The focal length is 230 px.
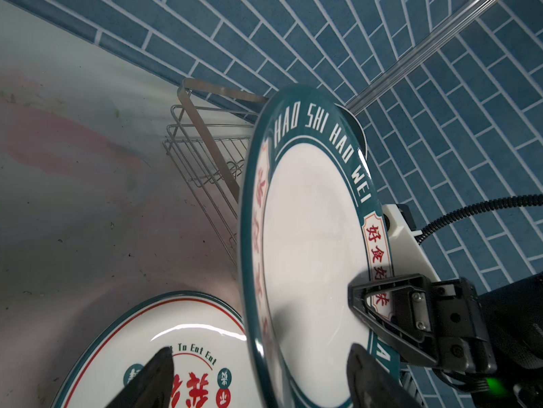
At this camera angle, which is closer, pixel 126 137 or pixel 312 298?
pixel 312 298

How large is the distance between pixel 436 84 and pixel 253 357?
0.826m

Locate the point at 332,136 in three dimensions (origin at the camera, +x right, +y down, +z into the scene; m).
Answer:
(0.044, -0.045, 0.176)

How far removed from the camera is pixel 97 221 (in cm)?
23.9

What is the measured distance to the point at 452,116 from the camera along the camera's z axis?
0.643m

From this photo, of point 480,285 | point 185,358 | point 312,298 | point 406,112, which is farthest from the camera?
point 406,112

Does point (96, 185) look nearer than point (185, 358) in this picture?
No

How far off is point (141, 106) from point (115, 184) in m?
0.152

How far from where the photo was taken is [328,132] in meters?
0.170

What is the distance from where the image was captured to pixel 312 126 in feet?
0.491

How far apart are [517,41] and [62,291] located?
93.9 cm

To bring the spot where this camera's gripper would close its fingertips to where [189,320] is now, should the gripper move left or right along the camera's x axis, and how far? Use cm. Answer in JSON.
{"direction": "left", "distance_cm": 8.3}

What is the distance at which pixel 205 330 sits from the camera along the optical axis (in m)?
0.243

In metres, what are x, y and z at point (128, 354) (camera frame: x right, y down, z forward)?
(-0.126, 0.124, 0.185)

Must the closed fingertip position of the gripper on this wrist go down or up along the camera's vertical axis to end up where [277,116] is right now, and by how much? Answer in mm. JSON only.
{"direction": "up", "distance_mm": 93}

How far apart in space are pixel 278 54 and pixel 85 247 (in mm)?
505

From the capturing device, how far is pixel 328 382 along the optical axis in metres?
0.136

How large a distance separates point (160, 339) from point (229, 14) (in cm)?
48.3

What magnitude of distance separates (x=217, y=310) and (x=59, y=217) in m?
0.185

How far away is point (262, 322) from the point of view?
0.221 feet

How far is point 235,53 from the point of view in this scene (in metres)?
0.488

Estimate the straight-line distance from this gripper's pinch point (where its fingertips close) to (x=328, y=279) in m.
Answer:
0.089

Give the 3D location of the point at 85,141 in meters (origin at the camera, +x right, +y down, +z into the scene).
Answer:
(-0.227, -0.071, 0.272)

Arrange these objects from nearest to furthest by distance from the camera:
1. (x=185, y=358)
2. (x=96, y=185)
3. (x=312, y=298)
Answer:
(x=312, y=298) → (x=185, y=358) → (x=96, y=185)

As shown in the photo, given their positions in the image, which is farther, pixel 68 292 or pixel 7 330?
pixel 68 292

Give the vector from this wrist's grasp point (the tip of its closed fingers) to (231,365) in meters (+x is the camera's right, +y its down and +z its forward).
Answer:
(-0.040, 0.117, 0.161)

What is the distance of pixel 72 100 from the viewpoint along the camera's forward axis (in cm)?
28.5
